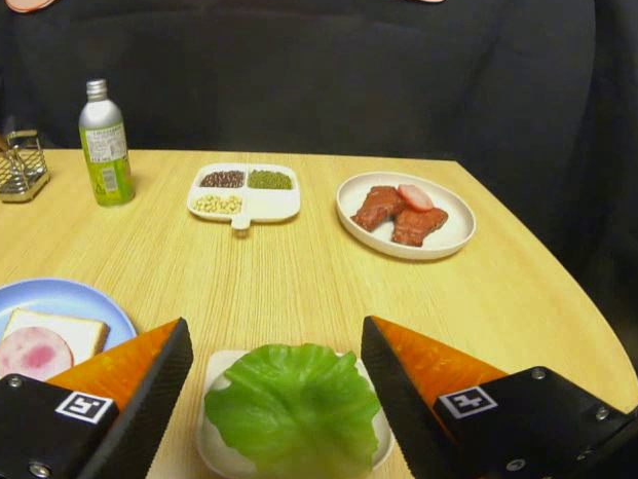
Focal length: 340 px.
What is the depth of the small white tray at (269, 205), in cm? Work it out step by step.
Physical size ≈ 16.2 cm
Opposite edges: (187, 196), (299, 196)
Apparent size = 299 - 187 = 112 px
Distance from the camera = focal length · physical size / apparent size = 340 · 16.2 / 112 = 49.2 cm
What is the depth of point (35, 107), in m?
0.719
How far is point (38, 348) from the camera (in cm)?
19.9
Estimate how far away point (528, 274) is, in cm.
33.9
